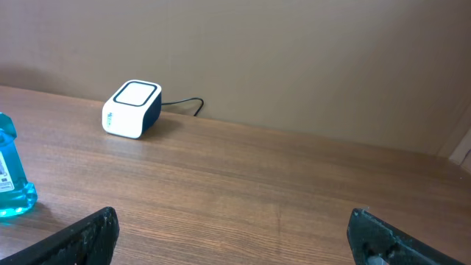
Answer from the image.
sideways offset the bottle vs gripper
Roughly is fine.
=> It's 26 cm to the left.
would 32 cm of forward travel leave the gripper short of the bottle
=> no
